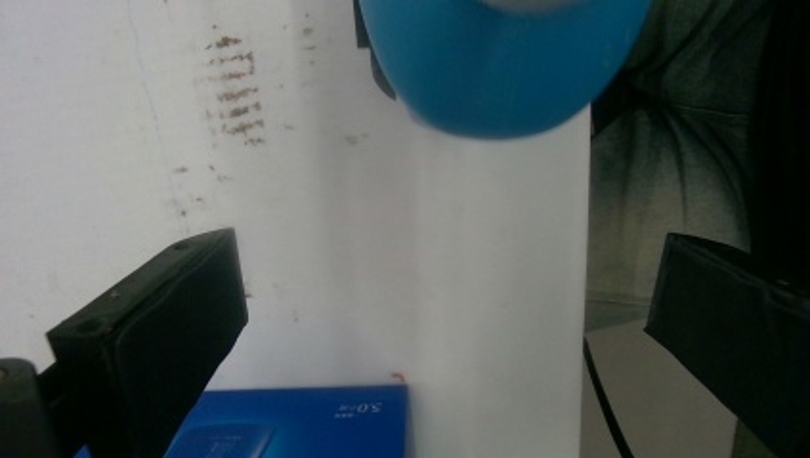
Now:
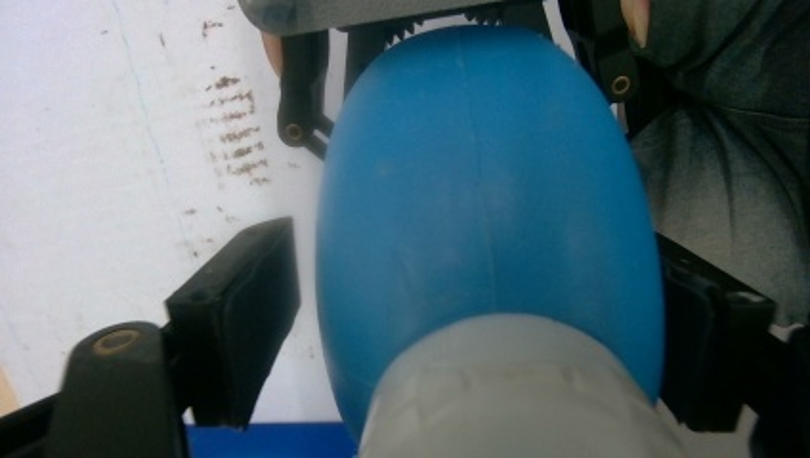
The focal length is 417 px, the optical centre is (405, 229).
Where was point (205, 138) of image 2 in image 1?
[202, 96]
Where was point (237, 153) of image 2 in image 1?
[234, 113]
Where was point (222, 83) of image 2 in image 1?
[223, 42]
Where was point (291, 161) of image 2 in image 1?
[287, 123]
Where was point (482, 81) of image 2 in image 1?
out of view
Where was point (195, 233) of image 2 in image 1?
[185, 192]
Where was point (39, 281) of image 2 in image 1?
[11, 239]
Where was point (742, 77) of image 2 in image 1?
[693, 78]
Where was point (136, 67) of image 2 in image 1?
[135, 22]
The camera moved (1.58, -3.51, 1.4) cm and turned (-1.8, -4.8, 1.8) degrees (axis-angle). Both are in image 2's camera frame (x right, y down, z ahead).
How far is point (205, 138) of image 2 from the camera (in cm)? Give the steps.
Same point in image 1: (202, 96)
Lens distortion: small
Without the rotation = (202, 96) rotated by (1.8, 4.8, -1.8) degrees = (238, 92)
Disparity in y = 92 − 138 = -46 px
Pixels from centre = 92 − 229 = -137 px
Depth = (focal length × move down − pixels from centre × move ahead) / disparity = (417 × (-3.51) − (-137) × 1.4) / (-46) = (-1463.67 − (-191.8)) / (-46) = -1271.87 / (-46) = 27.6 cm
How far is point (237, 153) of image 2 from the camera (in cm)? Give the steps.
Same point in image 1: (234, 113)
Lens distortion: small
Without the rotation = (234, 113) rotated by (1.8, 4.8, -1.8) degrees = (269, 107)
Disparity in y = 107 − 153 = -46 px
Pixels from centre = 107 − 229 = -122 px
Depth = (focal length × move down − pixels from centre × move ahead) / disparity = (417 × (-3.51) − (-122) × 1.4) / (-46) = (-1463.67 − (-170.8)) / (-46) = -1292.87 / (-46) = 28.1 cm
